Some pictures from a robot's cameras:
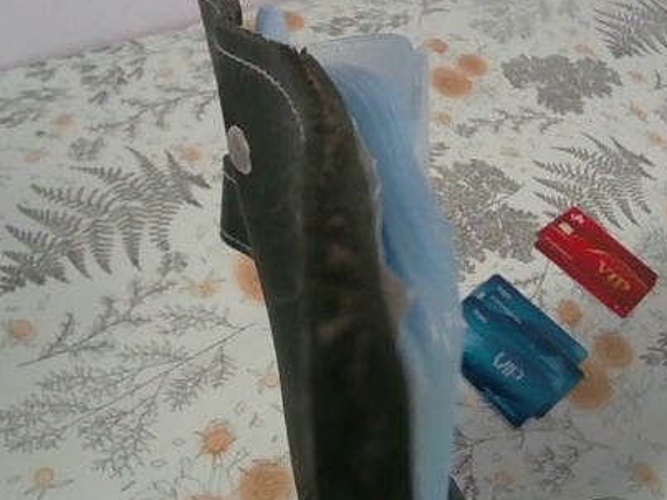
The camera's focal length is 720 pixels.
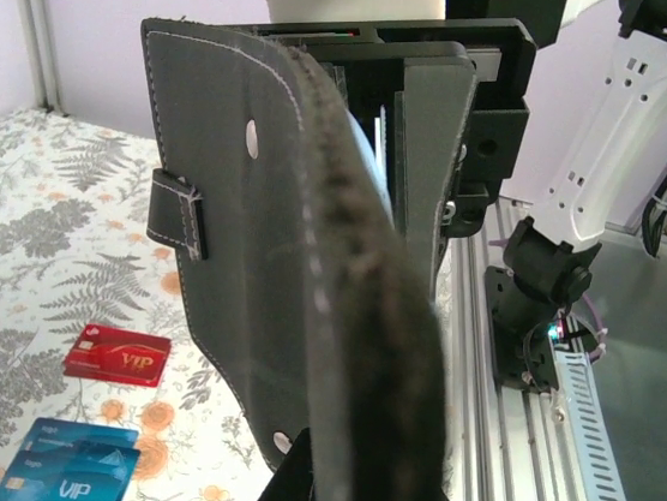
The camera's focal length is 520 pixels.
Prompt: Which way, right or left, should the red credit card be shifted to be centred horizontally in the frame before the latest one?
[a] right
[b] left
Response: [b] left

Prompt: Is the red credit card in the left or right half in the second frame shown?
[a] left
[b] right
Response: [a] left

